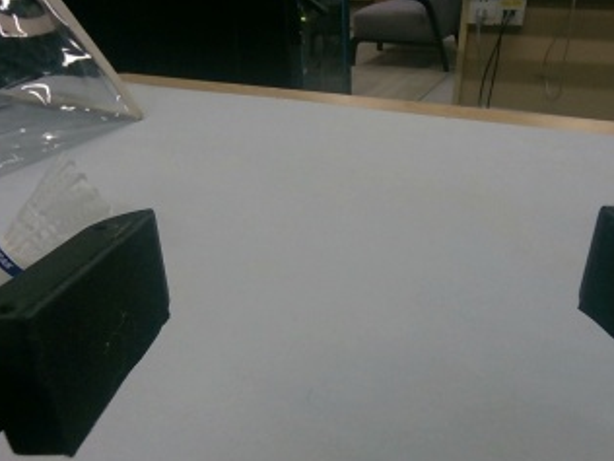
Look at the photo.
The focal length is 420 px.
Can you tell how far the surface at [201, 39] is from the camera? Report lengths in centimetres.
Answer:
148 centimeters
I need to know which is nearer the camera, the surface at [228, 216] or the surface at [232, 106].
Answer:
the surface at [228, 216]
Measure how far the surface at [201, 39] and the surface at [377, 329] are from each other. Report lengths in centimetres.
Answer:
152 centimeters
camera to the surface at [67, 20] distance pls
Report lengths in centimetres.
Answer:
46 centimeters
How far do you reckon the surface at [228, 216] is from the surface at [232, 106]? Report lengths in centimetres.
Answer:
24 centimeters
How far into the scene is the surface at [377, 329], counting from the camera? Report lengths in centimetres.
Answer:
20 centimeters
